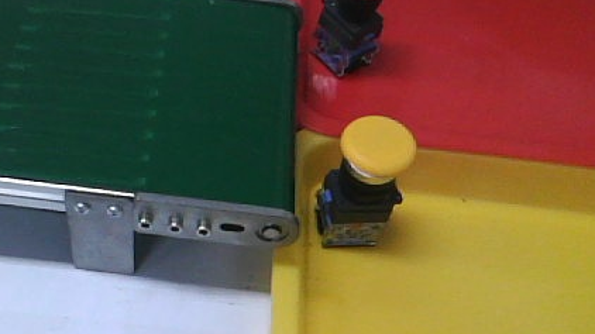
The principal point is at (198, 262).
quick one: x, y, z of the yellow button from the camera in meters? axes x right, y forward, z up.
(0.089, 0.346, 0.059)

